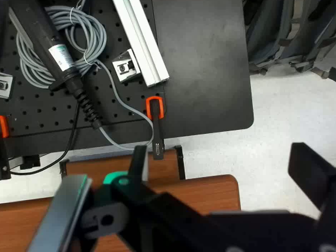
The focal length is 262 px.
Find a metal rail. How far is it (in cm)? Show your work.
Pixel: (142, 41)
Opposite edges: (129, 41), (152, 32)
Apparent size = √((152 − 129)² + (41 − 32)²) = 25 px
Real size ≈ 4.1 cm
Depth = focal length × real size ÷ apparent size = 262 × 4.1 ÷ 25 = 43.0 cm
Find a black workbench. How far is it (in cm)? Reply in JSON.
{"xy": [203, 60], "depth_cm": 46.8}
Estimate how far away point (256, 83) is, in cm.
122.2
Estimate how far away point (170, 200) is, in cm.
9.6
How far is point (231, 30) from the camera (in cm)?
46.5
